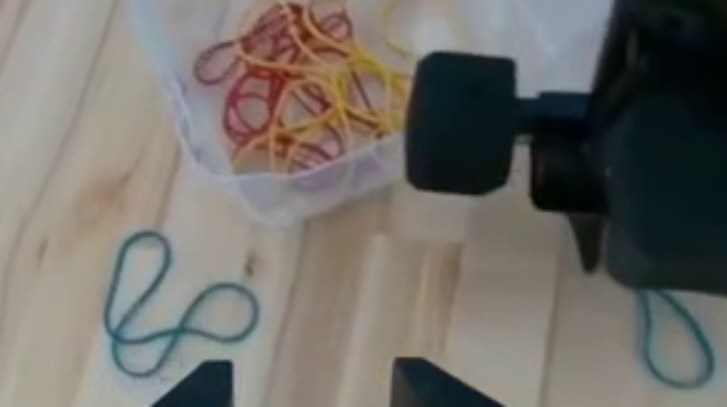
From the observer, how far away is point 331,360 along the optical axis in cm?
38.7

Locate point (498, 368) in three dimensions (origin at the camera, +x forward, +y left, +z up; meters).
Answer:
(0.379, -0.060, -0.076)

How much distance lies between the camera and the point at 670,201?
0.256 m

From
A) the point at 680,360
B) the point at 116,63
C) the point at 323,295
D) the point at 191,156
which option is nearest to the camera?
the point at 680,360

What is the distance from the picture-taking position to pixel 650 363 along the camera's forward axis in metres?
0.373

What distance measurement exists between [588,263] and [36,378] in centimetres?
27.9

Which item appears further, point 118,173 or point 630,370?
point 118,173

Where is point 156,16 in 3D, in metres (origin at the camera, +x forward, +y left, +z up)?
(0.480, 0.125, 0.112)

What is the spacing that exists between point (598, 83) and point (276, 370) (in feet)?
0.644

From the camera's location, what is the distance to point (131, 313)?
1.330 ft

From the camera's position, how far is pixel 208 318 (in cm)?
40.1

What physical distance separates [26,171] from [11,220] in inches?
1.24

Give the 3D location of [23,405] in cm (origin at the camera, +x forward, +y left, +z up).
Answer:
(39.3, 17.6, -10.4)

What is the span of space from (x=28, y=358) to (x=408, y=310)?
199mm

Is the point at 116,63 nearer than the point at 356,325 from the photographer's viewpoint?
No

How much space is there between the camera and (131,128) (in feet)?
1.478

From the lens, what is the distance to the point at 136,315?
15.98 inches

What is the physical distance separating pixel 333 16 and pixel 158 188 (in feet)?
0.443

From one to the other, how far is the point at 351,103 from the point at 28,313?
206 millimetres

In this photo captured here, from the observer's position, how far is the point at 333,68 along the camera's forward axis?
17.27 inches

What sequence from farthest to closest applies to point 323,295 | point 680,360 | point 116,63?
1. point 116,63
2. point 323,295
3. point 680,360

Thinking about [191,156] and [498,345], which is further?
[191,156]

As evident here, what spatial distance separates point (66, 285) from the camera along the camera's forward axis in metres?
0.416
